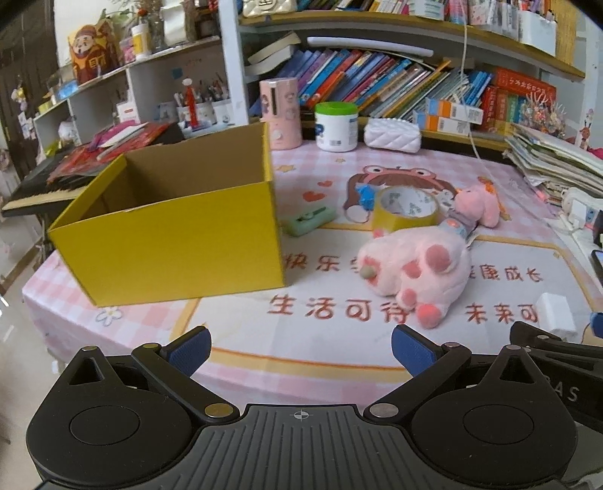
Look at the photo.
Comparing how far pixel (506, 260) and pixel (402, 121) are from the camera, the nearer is pixel (506, 260).
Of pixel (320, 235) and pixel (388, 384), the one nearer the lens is pixel (388, 384).
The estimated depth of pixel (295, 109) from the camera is 55.4cm.
